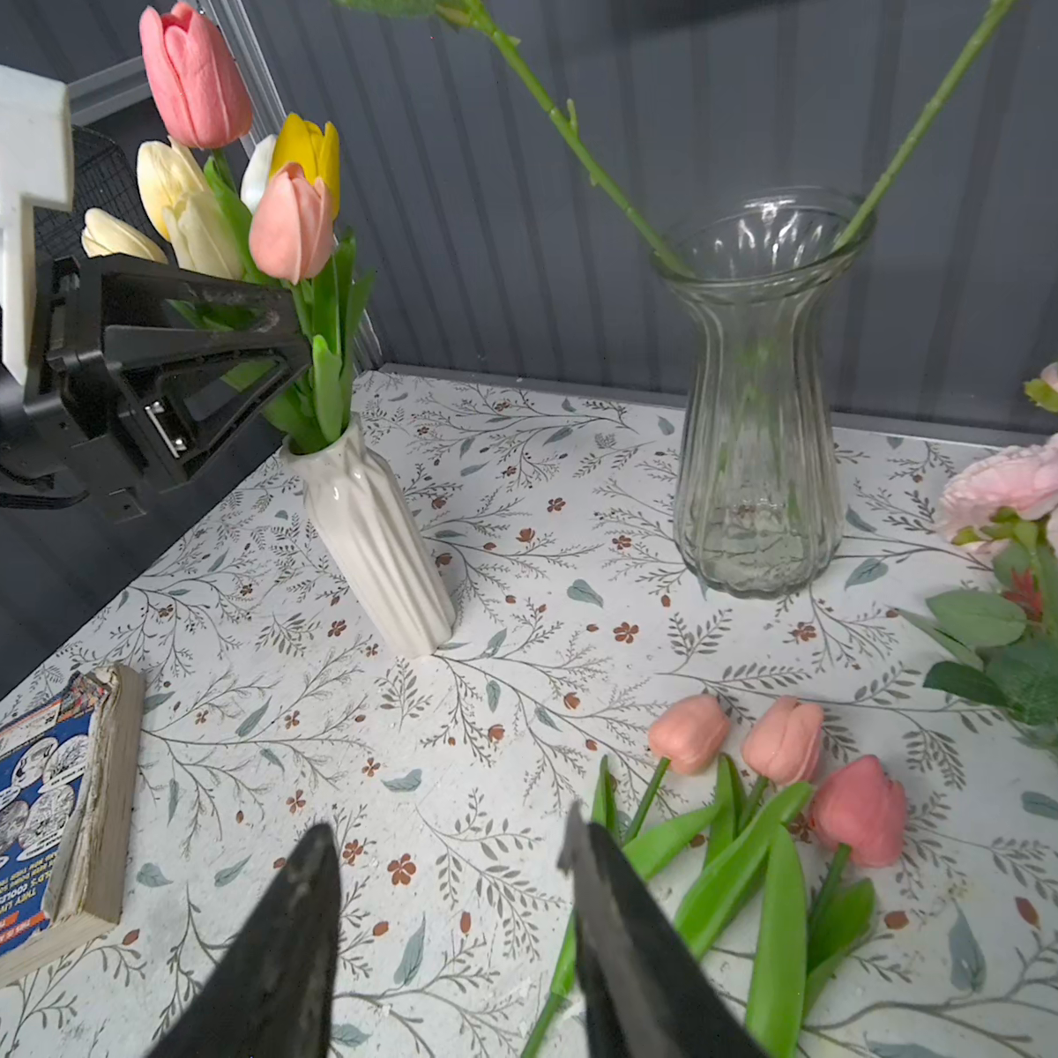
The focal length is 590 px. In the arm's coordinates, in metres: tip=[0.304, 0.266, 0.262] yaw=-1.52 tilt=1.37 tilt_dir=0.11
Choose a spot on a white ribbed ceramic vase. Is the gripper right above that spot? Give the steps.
White ribbed ceramic vase: pixel (374, 551)
Spot straight below the gripper: below the image
Offset right in the image ≈ -0.102 m
Offset up in the image ≈ 0.243 m
Image right, in the arm's axes = (cos(yaw), sin(yaw)) = (cos(-1.52), sin(-1.52)) = (0.051, -0.999)
Image up, in the arm's axes = (-sin(yaw), cos(yaw)) = (0.999, 0.051)
Move = offset right × image right + offset up × image up = -0.102 × (0.051, -0.999) + 0.243 × (0.999, 0.051) = (0.238, 0.114) m
Goal = tip + move = (0.304, 0.266) + (0.238, 0.114) = (0.542, 0.380) m
Length of the move = √(0.238² + 0.114²) = 0.264 m
Lined up (within 0.02 m)? 0.264 ≥ 0.02, so no
